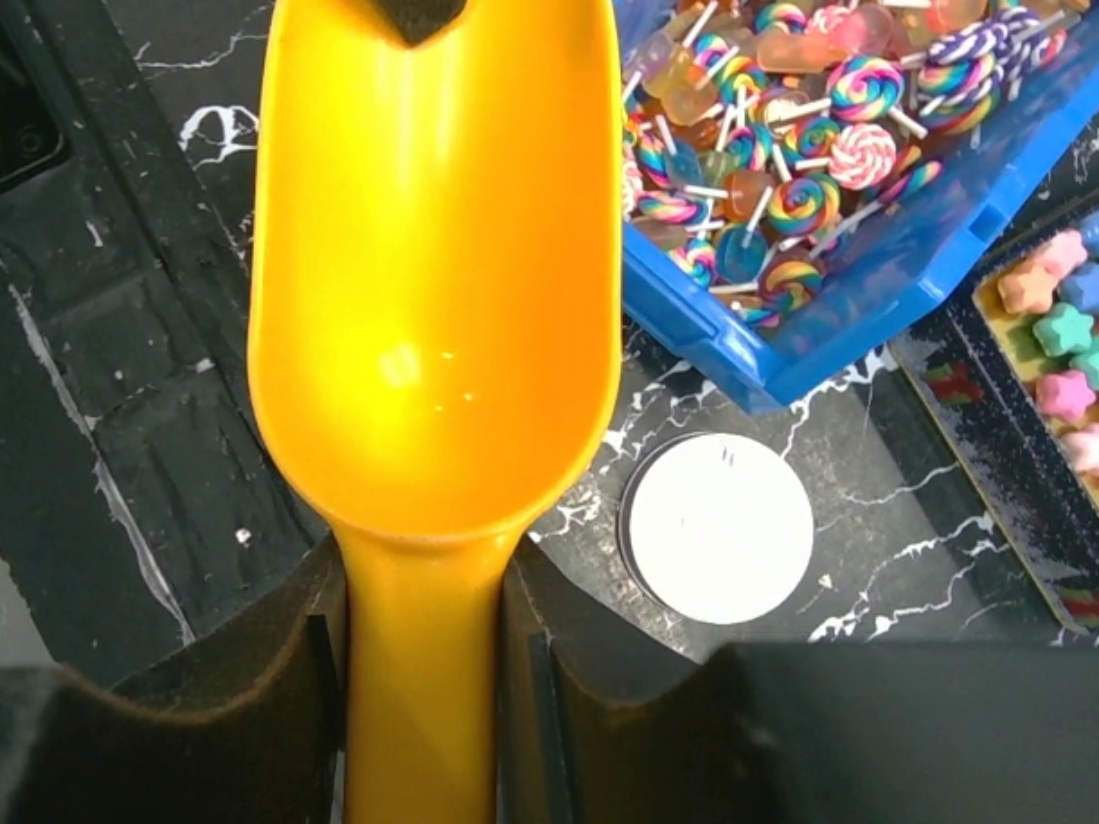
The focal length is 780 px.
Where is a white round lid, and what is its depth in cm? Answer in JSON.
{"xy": [718, 535], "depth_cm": 33.8}
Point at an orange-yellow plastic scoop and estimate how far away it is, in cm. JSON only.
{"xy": [437, 297], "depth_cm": 13.3}
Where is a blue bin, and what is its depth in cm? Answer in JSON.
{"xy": [903, 261], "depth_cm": 26.4}
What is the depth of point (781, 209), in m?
0.313
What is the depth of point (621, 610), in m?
0.343
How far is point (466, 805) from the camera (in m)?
0.112
